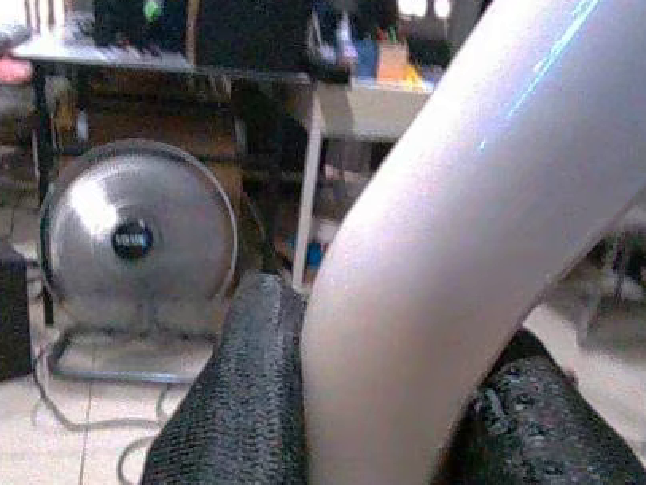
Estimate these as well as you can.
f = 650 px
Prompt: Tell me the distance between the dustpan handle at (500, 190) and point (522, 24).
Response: 17 millimetres

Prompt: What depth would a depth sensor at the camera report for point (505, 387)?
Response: 70 millimetres

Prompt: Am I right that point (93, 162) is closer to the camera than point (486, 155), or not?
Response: no

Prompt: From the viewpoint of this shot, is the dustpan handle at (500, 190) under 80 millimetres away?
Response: yes

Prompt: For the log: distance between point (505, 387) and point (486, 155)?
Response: 25 millimetres

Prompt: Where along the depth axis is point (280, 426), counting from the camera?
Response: 62 millimetres

